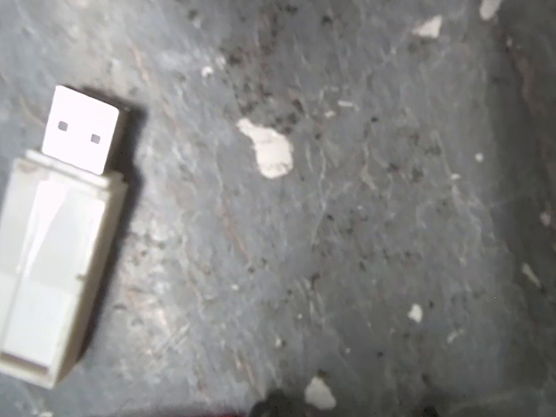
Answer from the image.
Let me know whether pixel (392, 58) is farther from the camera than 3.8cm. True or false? True
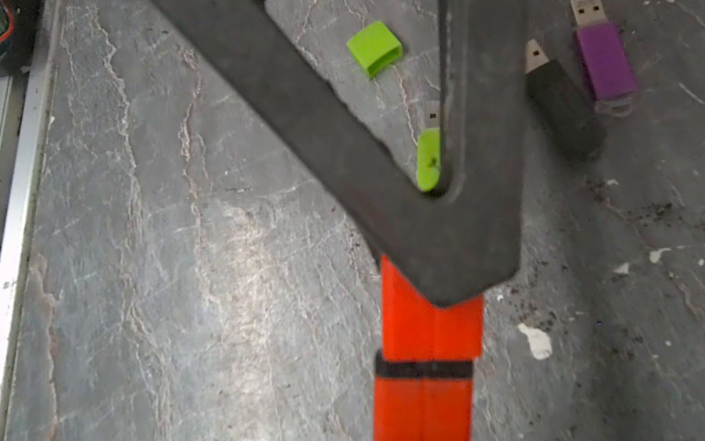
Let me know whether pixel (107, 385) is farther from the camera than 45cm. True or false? False
